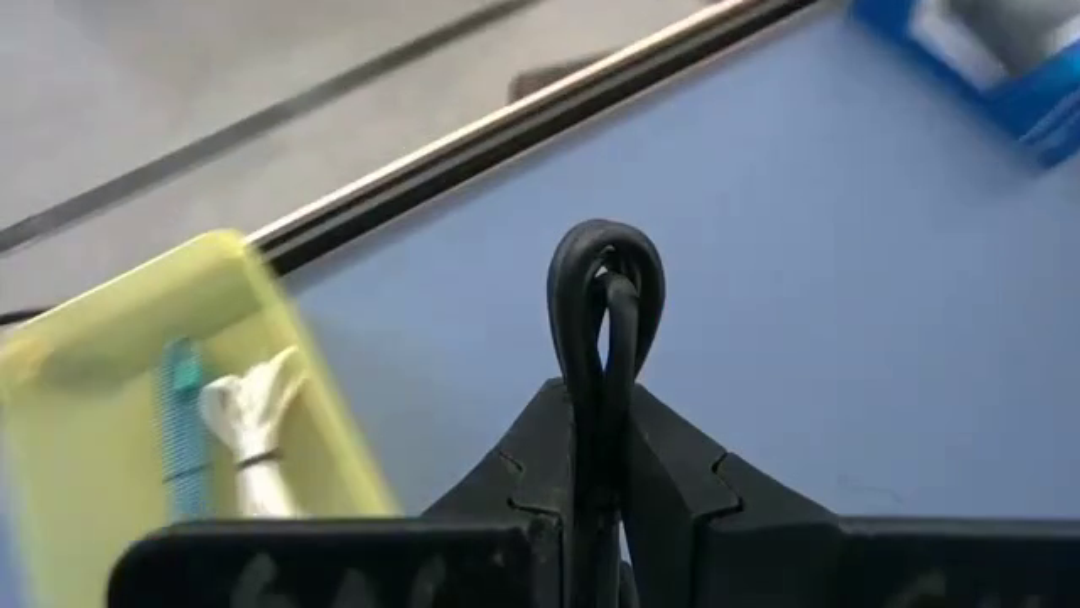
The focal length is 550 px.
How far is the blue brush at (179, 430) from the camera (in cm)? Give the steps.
Actual size ≈ 2.5 cm
Edge pixels: (160, 432), (204, 429)
Size in the image = √((204 − 160)² + (432 − 429)²) = 44 px
Depth = focal length × actual size ÷ size in the image = 550 × 2.5 ÷ 44 = 31.2 cm
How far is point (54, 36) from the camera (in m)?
1.612
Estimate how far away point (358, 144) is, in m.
1.422
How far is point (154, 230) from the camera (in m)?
1.317
